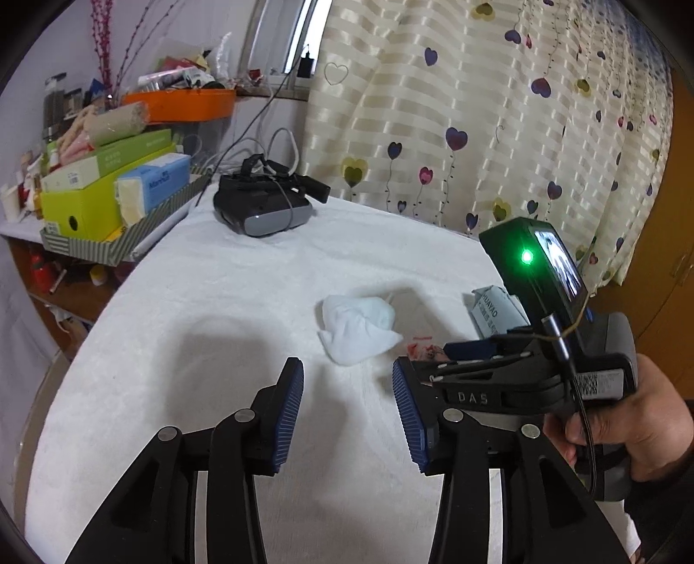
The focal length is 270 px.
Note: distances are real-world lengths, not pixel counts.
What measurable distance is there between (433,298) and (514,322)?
0.375 ft

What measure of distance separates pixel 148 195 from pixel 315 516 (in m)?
0.420

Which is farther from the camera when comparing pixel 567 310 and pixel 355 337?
pixel 355 337

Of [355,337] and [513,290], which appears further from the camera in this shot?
[355,337]

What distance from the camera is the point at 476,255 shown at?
48.6cm

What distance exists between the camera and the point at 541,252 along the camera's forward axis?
0.343 ft

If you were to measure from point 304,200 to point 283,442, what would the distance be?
367 mm

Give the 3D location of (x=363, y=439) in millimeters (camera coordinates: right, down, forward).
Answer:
(13, 110, 181)

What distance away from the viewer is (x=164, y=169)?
0.305 metres

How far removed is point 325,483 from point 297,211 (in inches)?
13.21

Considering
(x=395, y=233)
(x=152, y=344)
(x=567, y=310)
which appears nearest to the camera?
(x=567, y=310)

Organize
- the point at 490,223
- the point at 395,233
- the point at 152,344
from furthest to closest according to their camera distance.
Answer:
1. the point at 490,223
2. the point at 395,233
3. the point at 152,344

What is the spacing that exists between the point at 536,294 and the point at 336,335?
0.520ft

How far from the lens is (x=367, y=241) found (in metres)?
0.410

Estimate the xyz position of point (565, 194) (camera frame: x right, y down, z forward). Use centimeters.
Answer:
(75.4, -34.4, 63.8)

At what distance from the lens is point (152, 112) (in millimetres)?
366

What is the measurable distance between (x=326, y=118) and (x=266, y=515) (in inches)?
24.20

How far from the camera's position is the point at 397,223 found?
0.492 meters

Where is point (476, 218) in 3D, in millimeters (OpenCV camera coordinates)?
(370, -216, 673)

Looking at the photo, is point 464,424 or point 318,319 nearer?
point 464,424

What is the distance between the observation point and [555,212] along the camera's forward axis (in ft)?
2.288

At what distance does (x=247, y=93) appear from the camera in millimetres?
527

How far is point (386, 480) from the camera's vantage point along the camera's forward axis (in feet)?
0.521
